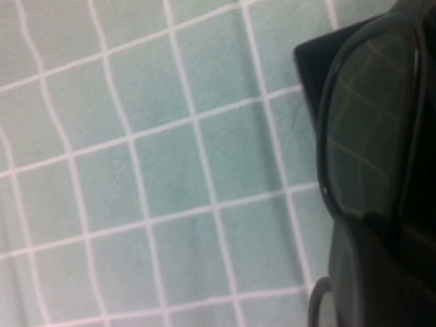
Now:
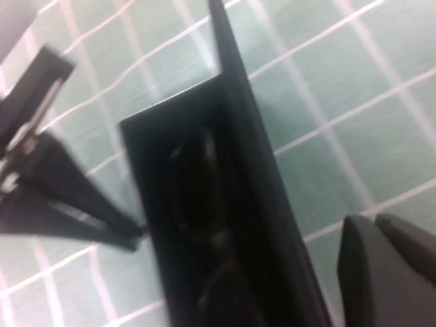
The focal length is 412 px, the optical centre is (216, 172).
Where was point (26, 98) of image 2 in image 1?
moved
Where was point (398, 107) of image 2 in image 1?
out of view
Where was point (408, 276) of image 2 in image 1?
on the gripper
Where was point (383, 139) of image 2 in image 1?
out of view
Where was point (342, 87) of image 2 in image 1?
out of view
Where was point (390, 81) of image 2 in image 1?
out of view
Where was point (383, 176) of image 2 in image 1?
out of view
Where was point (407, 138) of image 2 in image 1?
out of view
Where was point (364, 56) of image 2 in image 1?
out of view
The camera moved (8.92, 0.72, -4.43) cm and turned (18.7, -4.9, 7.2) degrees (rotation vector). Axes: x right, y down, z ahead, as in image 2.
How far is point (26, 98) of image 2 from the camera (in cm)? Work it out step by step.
Match in image 1: it moved, so can't triangulate
Depth by eye ≈ 16.9 cm
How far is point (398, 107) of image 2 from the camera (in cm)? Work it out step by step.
Match in image 1: out of view, so can't triangulate
Depth by eye ≈ 22.6 cm
